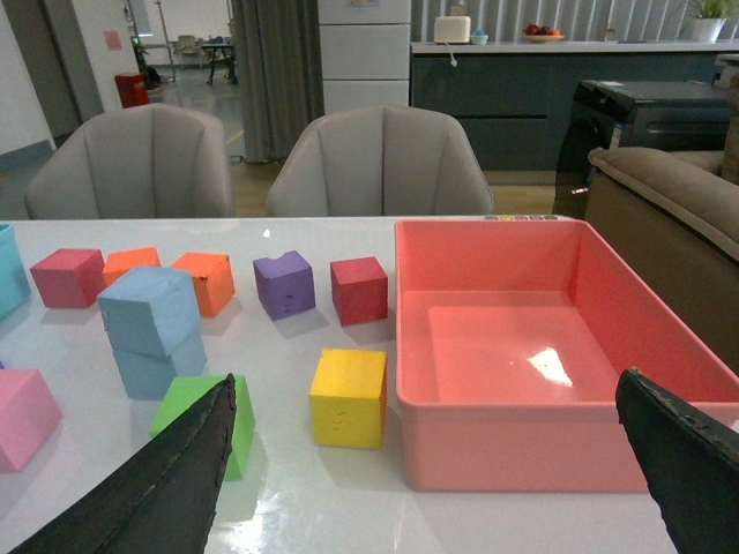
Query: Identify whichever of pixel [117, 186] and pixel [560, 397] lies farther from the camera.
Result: pixel [117, 186]
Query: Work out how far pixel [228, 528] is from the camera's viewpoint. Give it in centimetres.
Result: 35.0
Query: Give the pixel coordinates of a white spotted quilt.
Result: not in the image
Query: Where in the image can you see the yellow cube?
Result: [348, 396]
